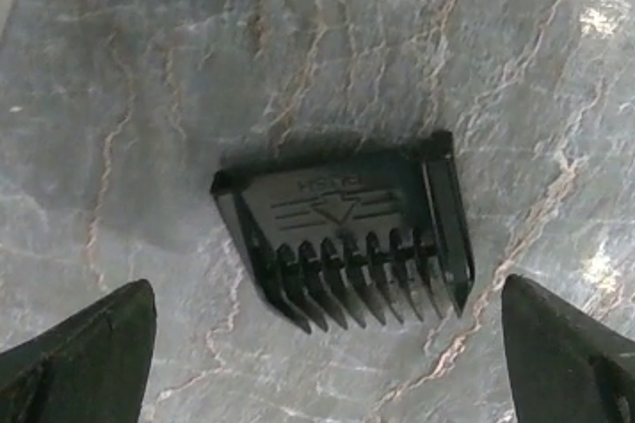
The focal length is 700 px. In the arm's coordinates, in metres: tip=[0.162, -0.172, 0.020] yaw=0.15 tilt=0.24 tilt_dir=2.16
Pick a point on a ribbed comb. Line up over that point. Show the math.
Ribbed comb: pixel (354, 239)
Where the gripper would land: (329, 277)
Offset right in the picture ≈ 0.006 m
Offset up in the picture ≈ 0.011 m
Picture right, in the arm's axes = (cos(yaw), sin(yaw)) = (cos(0.15), sin(0.15)) = (0.989, 0.149)
Picture up, in the arm's axes = (-sin(yaw), cos(yaw)) = (-0.149, 0.989)
Move = offset right * picture right + offset up * picture up = 0.006 * (0.989, 0.149) + 0.011 * (-0.149, 0.989) = (0.004, 0.012) m
New position = tip + move = (0.162, -0.172) + (0.004, 0.012) = (0.166, -0.160) m
Distance to move = sqrt(0.004^2 + 0.012^2) = 0.013 m
Lined up already (within 0.02 m)? 0.013 < 0.02, so yes
